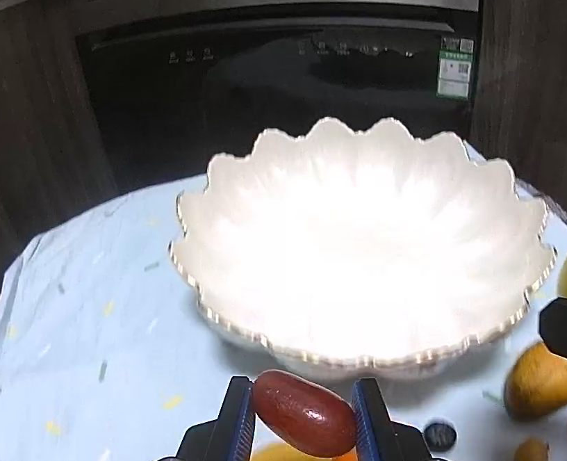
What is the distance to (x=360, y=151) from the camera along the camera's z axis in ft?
1.366

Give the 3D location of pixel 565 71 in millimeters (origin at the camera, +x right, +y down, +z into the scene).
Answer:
(371, -226, 455)

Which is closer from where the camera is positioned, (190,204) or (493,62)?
(190,204)

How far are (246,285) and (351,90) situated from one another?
1.159ft

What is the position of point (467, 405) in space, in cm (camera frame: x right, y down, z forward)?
(11.9, 11.1, 24.1)

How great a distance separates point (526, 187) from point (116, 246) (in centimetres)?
44.7

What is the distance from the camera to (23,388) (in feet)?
0.883

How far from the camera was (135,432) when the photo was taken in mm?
245

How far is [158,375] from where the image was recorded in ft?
0.921

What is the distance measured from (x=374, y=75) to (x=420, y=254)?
0.297 m

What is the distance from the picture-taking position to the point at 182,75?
59.9cm

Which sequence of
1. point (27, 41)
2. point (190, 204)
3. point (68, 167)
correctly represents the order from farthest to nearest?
1. point (68, 167)
2. point (27, 41)
3. point (190, 204)

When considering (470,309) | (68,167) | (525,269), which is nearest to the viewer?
(525,269)

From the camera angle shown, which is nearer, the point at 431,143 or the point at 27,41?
the point at 431,143

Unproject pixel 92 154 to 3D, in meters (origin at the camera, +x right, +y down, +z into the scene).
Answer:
(-0.344, -0.143, 0.711)

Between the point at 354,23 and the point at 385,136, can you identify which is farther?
the point at 354,23

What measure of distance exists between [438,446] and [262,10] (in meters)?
0.530

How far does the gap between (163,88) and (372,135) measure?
36.1 cm

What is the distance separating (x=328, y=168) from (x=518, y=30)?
1.066ft

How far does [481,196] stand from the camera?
1.156 feet

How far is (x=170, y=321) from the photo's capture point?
0.321m

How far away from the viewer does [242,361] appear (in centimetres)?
28.8

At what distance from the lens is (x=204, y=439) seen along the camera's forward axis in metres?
0.086
